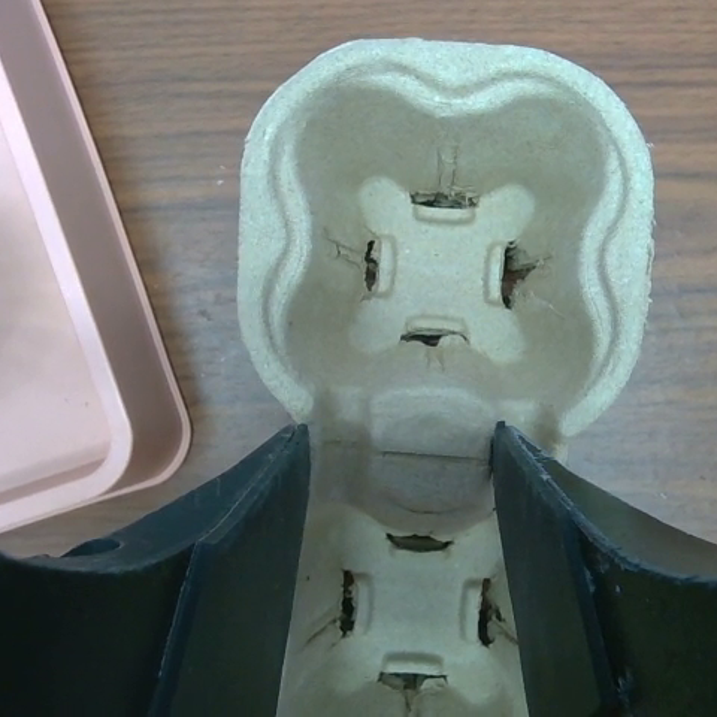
The pink tray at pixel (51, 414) right of the gripper? Answer yes or no.

no

How far off is the pink tray from whoever took this picture?

8 inches

